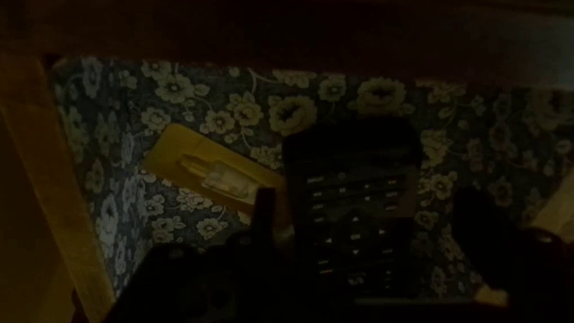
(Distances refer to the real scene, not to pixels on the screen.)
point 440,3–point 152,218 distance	6.5 in
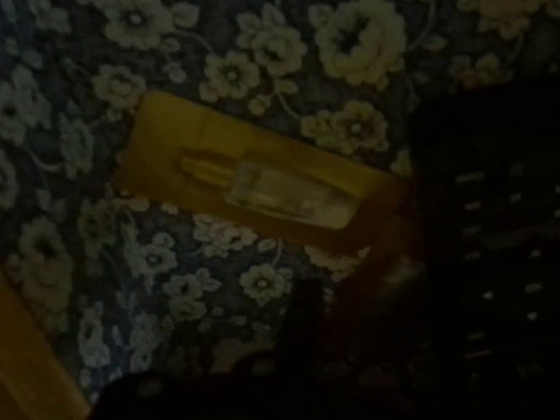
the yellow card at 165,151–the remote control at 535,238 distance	3.7 in
